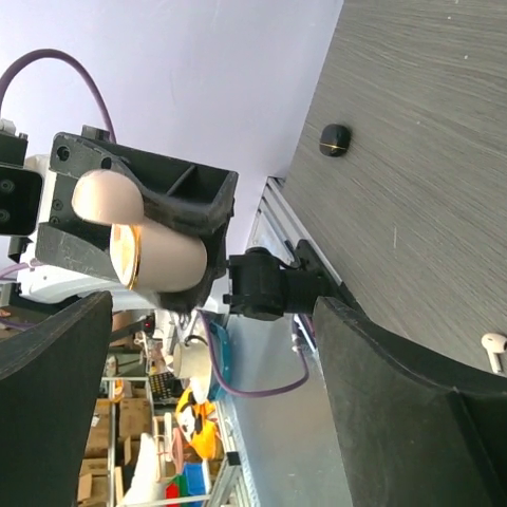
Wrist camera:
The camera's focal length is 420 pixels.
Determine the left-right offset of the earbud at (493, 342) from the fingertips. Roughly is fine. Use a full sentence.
The left/right displacement of the earbud at (493, 342) relative to the tool tip is 9 in right.
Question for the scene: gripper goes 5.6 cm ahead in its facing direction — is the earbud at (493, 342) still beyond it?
Yes
